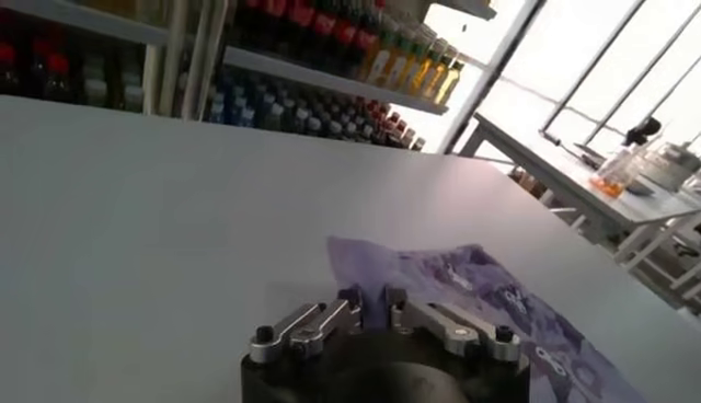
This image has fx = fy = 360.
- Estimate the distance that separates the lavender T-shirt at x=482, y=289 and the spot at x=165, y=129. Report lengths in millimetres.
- 331 millimetres
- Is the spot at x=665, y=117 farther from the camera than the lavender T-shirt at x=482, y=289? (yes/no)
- Yes
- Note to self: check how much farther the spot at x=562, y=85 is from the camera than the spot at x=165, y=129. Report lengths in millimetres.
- 2653 millimetres
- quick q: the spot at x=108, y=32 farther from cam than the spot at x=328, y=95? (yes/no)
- No
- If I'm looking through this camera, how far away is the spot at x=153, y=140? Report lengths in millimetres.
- 312 millimetres
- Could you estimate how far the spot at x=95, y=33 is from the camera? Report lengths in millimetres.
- 824 millimetres
